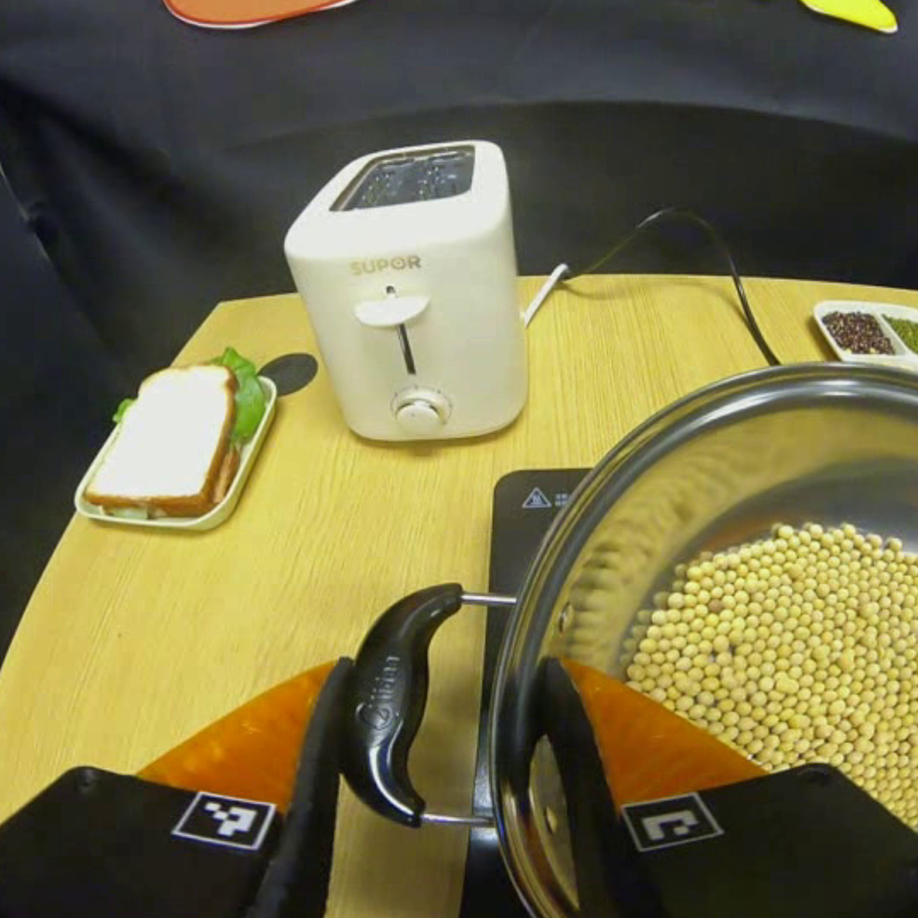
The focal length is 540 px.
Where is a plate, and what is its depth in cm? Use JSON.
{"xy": [96, 513], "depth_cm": 29.0}
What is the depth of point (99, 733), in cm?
19.9
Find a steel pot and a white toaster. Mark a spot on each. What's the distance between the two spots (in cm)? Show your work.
Steel pot: at (821, 440), depth ~ 18.3 cm
White toaster: at (397, 244), depth ~ 23.1 cm
Difference across the image ~ 19.9 cm
Depth difference = 23.1 - 18.3 = 4.8 cm
Straight-line distance = sqrt(difference across the image**2 + depth difference**2) = sqrt(19.9**2 + 4.8**2) = 20.5 cm
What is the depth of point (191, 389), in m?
0.329
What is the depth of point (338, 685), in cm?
12.2
